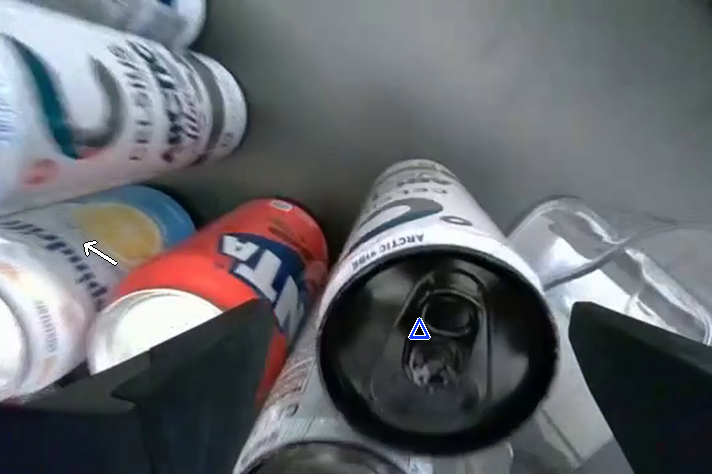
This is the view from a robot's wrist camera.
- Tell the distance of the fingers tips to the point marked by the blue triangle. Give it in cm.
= 1.0
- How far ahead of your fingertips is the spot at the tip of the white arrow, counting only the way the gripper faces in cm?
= 6.1
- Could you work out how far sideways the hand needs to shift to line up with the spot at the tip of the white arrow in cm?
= left by 12.8
